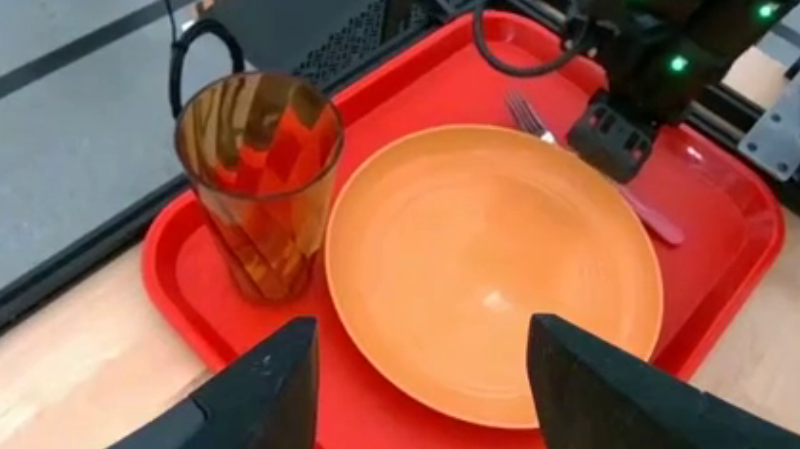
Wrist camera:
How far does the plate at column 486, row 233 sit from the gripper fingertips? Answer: About 0.391 meters
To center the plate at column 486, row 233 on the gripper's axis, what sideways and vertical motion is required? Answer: Right 0.080 meters / down 0.110 meters
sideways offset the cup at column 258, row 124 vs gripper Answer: Left 0.079 meters
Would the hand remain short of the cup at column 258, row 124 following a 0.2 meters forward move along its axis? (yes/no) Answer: Yes
